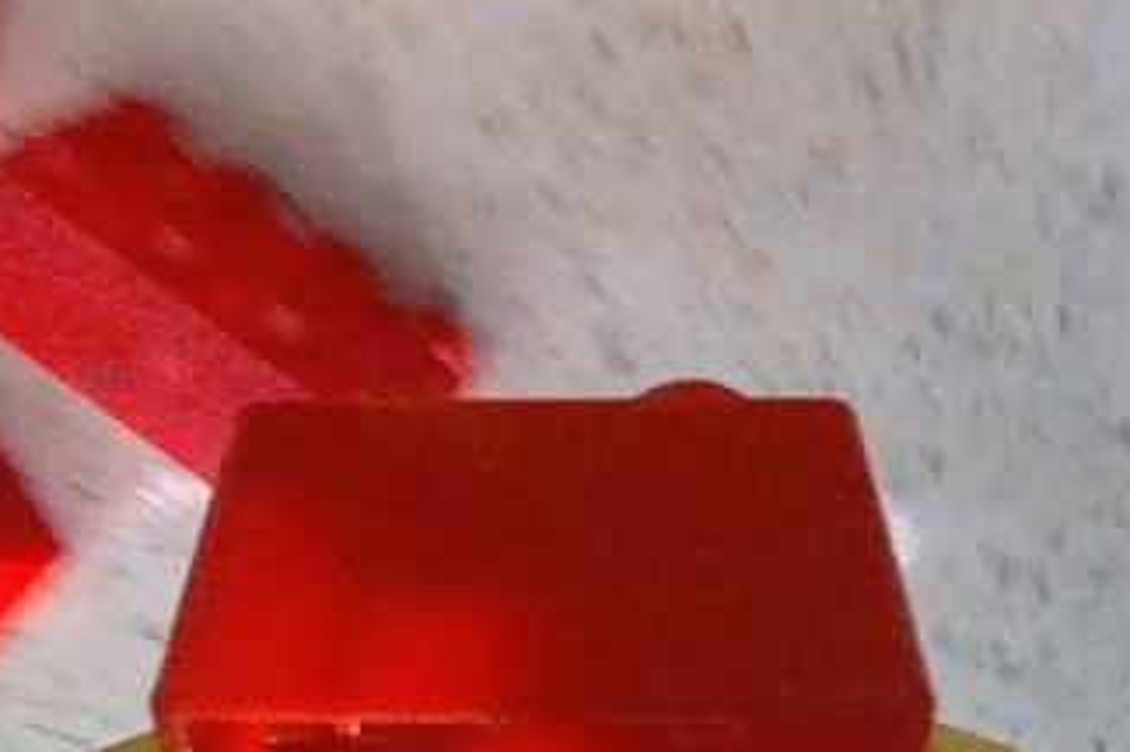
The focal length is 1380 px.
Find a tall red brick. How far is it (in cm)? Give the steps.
Pixel: (547, 638)
Opposite edges: (162, 736), (928, 736)
Size in pixels = 928 - 162 = 766 px
Real size: about 3.2 cm
Depth = focal length * real size / size in pixels = 1380 * 3.2 / 766 = 5.8 cm
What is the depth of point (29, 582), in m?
0.198
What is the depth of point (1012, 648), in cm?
18.8
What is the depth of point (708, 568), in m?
0.062
